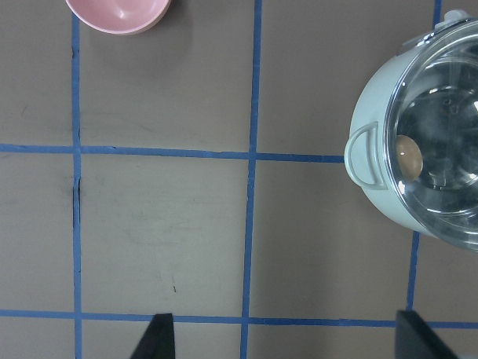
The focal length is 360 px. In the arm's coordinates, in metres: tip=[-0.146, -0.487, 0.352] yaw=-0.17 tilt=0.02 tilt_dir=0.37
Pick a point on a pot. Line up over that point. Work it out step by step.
Pot: pixel (422, 155)
Where the gripper would land: (257, 206)
Offset right in the image ≈ 0.215 m
Offset up in the image ≈ 0.070 m
Image right, in the arm's axes = (cos(yaw), sin(yaw)) = (cos(-0.17), sin(-0.17)) = (0.986, -0.169)
Image up, in the arm's axes = (-sin(yaw), cos(yaw)) = (0.169, 0.986)
Move = offset right × image right + offset up × image up = 0.215 × (0.986, -0.169) + 0.070 × (0.169, 0.986) = (0.224, 0.033) m
New position = tip + move = (-0.146, -0.487) + (0.224, 0.033) = (0.078, -0.454) m
Length of the move = √(0.224² + 0.033²) = 0.226 m
Already lined up (within 0.02 m)? 0.226 ≥ 0.02, so no
